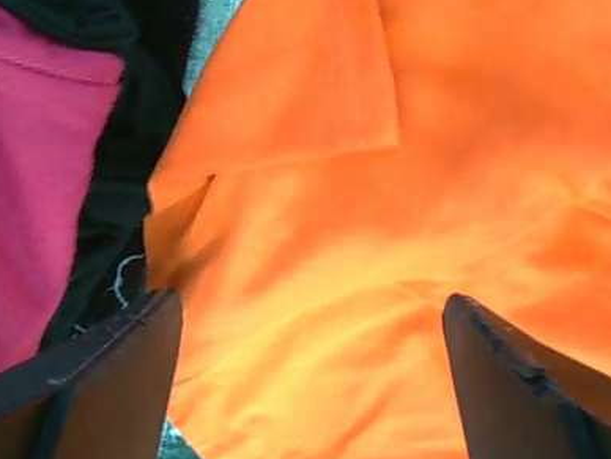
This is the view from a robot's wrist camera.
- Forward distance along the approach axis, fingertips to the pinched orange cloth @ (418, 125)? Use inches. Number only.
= 2.5
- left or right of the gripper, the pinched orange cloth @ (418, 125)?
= right
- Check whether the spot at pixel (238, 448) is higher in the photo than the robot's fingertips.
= no
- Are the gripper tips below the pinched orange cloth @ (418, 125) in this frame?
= yes
